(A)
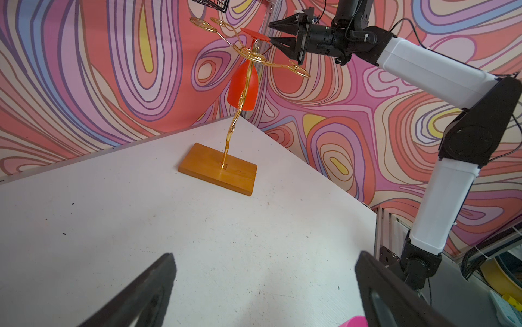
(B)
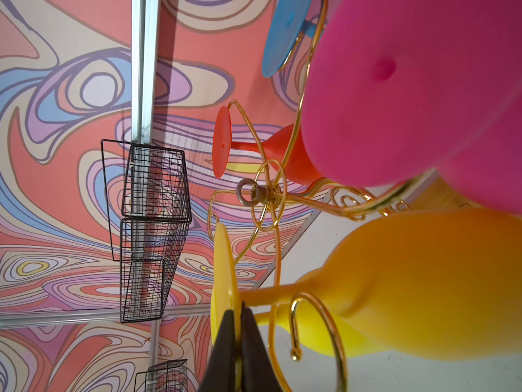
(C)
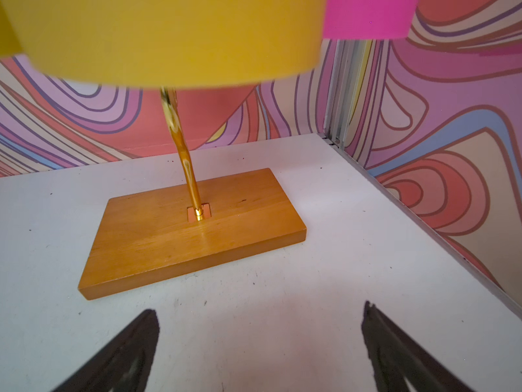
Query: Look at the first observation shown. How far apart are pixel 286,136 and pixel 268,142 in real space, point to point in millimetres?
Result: 114
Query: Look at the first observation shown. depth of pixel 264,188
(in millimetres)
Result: 578
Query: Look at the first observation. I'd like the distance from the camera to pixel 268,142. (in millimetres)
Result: 790
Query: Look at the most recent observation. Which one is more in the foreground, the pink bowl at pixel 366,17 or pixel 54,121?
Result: pink bowl at pixel 366,17
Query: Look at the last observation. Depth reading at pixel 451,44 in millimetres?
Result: 255
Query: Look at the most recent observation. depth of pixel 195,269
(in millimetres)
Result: 210
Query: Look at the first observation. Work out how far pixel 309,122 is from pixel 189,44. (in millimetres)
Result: 508
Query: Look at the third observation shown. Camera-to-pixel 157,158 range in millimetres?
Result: 390
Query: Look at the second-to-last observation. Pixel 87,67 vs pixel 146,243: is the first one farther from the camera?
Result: nope
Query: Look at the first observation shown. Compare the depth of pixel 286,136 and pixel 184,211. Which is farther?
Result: pixel 286,136
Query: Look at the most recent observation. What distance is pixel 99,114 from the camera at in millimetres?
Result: 376
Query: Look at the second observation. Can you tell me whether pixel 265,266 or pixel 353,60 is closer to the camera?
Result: pixel 353,60
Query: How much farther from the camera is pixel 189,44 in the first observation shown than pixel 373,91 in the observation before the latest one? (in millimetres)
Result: 464
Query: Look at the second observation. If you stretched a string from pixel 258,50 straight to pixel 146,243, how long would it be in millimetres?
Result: 507
